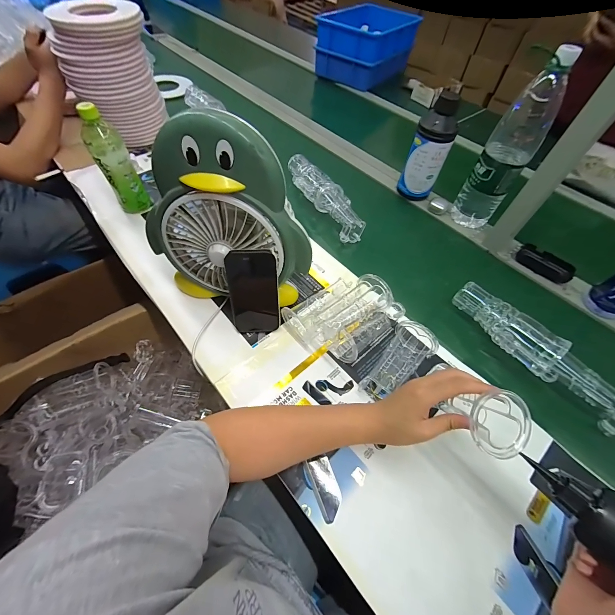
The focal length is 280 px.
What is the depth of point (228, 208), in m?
0.360
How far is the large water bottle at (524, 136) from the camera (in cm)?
59.2
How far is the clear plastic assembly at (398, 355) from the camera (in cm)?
45.7
